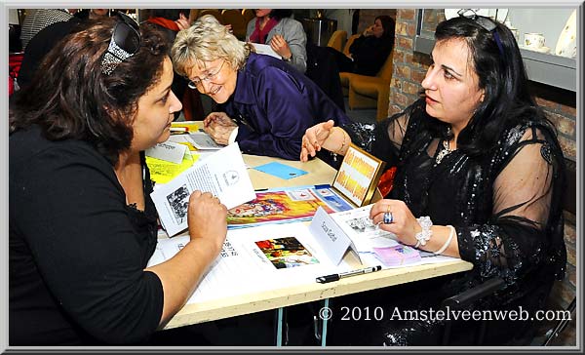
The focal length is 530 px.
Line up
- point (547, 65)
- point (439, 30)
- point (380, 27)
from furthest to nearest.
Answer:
point (380, 27) > point (547, 65) > point (439, 30)

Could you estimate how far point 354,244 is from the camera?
139 centimetres

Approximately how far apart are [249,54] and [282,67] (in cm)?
17

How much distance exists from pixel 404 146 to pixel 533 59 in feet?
2.24

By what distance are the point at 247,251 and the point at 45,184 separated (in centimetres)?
60

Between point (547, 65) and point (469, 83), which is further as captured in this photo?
point (547, 65)

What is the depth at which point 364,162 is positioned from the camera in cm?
172

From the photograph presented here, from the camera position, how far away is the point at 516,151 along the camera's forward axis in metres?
1.48

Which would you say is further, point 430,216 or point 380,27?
point 380,27

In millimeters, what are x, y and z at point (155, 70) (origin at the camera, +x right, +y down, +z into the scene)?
(-288, -224, 1108)

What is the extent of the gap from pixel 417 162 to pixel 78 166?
45.4 inches

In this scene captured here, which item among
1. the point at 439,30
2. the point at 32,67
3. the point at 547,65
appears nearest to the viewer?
the point at 439,30

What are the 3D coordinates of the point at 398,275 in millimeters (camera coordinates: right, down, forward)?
(269, 249, 1340)

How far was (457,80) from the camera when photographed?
5.06 ft

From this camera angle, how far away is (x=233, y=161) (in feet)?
4.81

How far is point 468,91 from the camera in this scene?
1.55 metres

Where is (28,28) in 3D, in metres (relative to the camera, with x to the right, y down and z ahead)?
(-1.57, -0.89, 3.15)

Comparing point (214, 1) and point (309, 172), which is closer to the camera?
point (214, 1)

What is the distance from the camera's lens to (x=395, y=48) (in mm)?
3254

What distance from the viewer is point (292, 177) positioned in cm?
201

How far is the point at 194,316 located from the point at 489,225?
0.84m

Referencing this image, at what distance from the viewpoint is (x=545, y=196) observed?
57.4 inches

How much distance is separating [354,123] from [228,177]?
856 millimetres
